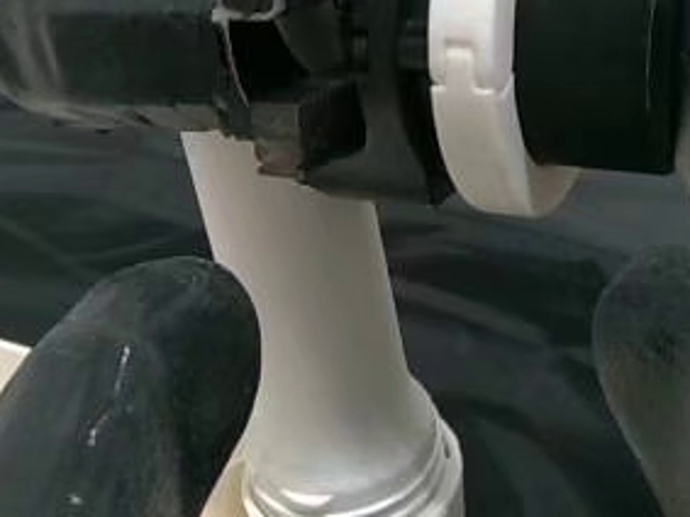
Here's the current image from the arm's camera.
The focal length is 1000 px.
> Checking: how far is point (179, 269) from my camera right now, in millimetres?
Roughly 98 millimetres from the viewpoint.
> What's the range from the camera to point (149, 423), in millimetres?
About 71 millimetres from the camera.
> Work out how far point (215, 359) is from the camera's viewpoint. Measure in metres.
0.092 metres, roughly.
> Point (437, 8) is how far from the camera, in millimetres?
Estimated at 131 millimetres.
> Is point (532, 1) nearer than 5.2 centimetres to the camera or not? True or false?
False.
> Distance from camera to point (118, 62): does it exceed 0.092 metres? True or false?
True.
